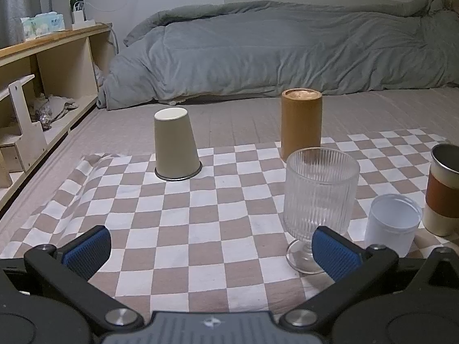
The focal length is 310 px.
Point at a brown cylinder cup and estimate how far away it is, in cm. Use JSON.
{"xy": [301, 129], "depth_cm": 48.4}
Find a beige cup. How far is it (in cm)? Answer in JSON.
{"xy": [175, 143], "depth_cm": 49.5}
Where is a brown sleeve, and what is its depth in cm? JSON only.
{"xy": [453, 192], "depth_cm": 27.6}
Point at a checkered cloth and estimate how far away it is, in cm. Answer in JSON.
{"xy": [195, 227], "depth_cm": 40.0}
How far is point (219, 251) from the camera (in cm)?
35.6
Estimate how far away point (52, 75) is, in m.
1.127
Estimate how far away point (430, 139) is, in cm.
54.0
